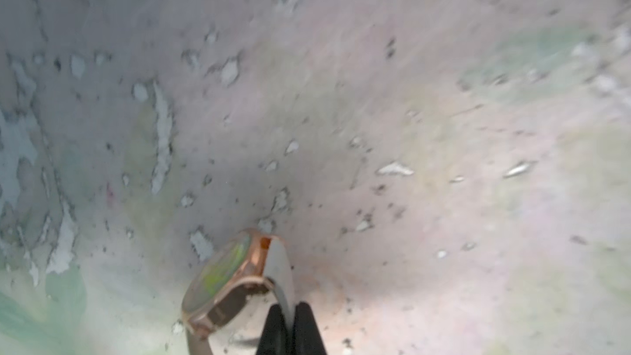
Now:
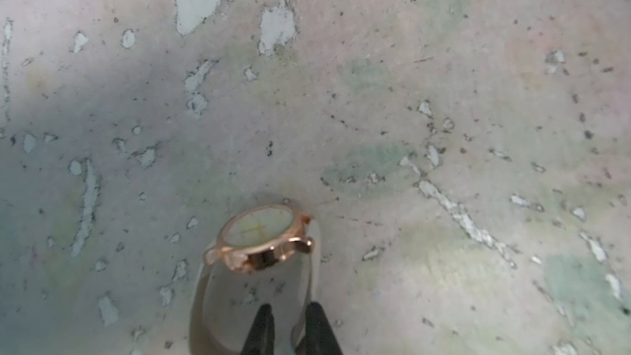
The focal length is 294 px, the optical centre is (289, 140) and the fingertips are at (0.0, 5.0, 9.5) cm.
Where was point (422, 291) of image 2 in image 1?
[577, 207]
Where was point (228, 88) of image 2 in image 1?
out of view
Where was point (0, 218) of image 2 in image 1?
[63, 157]
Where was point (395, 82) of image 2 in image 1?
out of view
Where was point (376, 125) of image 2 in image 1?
[544, 3]
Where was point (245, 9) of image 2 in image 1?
out of view
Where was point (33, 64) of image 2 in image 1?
out of view
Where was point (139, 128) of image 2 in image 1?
[213, 34]
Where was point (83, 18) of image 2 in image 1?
out of view
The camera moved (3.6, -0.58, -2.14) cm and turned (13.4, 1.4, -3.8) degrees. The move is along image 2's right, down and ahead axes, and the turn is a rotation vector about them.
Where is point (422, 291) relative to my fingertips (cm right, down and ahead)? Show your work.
Same point in image 1: (577, 207)
Lens distortion: small
Without the rotation = (577, 207) rotated by (-13.4, -1.4, 3.8) degrees = (582, 303)
Disparity in x = 582 - 422 = 160 px
Pixels from centre = 582 - 289 = 293 px
Depth = (focal length * move right - pixels from centre * move ahead) / disparity = (294 * 3.6 - 293 * (-2.14)) / 160 = (1058.4 - (-627.02)) / 160 = 1685.42 / 160 = 10.5 cm
Right of the camera ~ 4.8 cm
Down from the camera ~ 5.1 cm
Offset = (right, down, depth) - fingertips = (4.8, 5.1, 10.5) - (0.0, 5.0, 9.5) = (4.8, 0.1, 1.0) cm
Between the fingers? maybe
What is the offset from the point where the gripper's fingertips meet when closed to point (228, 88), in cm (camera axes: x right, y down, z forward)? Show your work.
Same point in image 1: out of view, so can't triangulate
Depth ~ 11.5 cm
Right of the camera = (x - centre x) * depth / focal length = (228 - 289) * 11.5 / 294 = -2.4 cm
Down from the camera = (y - centre y) * depth / focal length = (88 - 140) * 11.5 / 294 = -2.0 cm
Offset = (right, down, depth) - fingertips = (-2.4, -2.0, 11.5) - (0.0, 5.0, 9.5) = (-2.4, -7.0, 2.0) cm
Between the fingers? no
